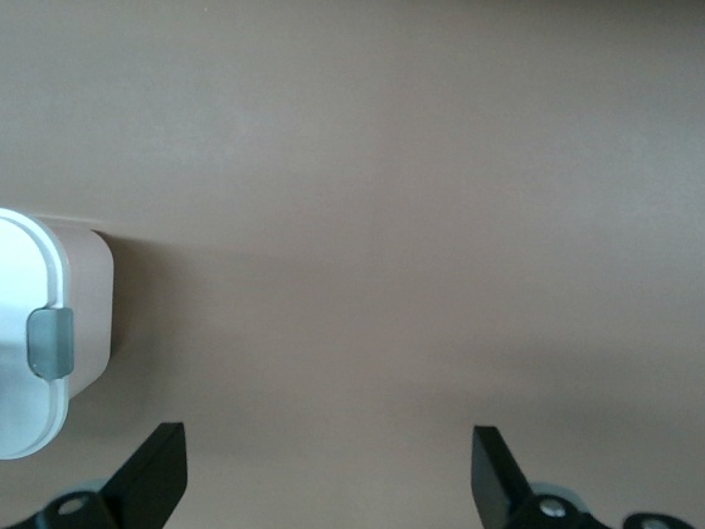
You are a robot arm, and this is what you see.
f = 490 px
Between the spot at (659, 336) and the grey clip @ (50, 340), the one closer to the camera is the grey clip @ (50, 340).
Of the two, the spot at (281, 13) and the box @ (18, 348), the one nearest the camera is the box @ (18, 348).
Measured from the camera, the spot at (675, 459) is 0.597 meters away.
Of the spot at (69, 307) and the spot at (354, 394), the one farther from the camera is the spot at (354, 394).
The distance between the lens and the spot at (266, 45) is 0.566 meters.
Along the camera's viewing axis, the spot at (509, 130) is 0.564 meters out.
